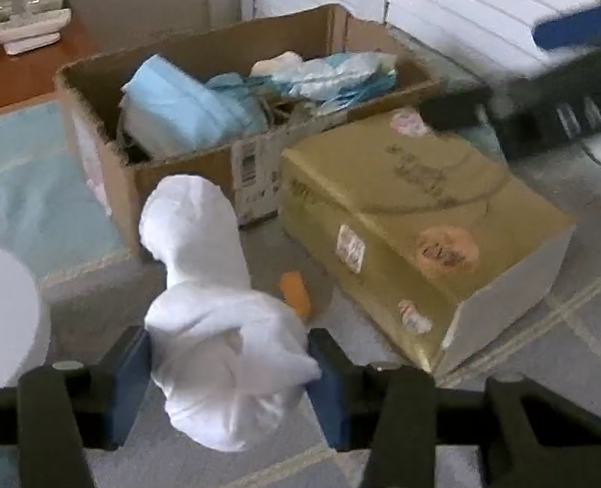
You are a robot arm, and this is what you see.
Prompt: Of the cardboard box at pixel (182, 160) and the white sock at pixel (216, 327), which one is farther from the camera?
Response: the cardboard box

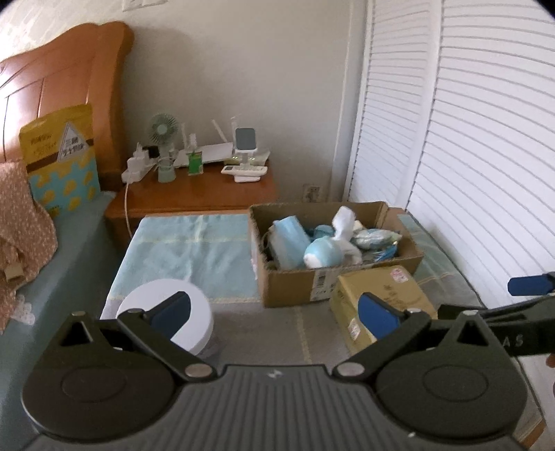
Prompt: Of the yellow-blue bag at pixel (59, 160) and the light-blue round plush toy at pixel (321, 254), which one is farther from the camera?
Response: the yellow-blue bag

